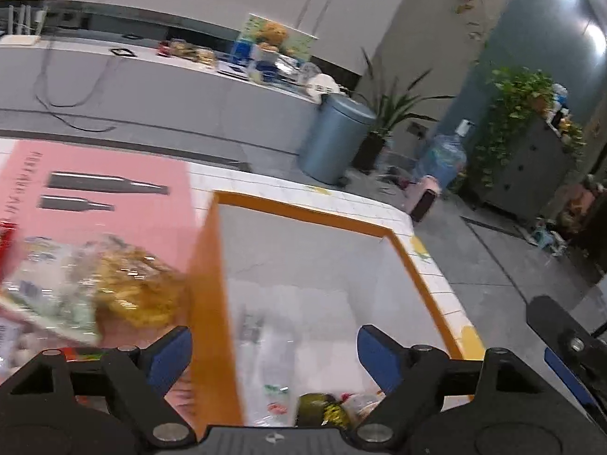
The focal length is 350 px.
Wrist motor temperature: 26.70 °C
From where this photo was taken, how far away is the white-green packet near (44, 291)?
Roughly 237 millimetres from the viewpoint.
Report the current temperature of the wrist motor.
The wrist motor temperature is 26.70 °C.
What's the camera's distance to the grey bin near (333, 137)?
I'd estimate 1466 millimetres.
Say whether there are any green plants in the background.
Yes, there are.
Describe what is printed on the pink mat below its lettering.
Dark grey bottle silhouettes
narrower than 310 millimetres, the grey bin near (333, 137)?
Yes
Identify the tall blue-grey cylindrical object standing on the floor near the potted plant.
It looks like a trash bin.
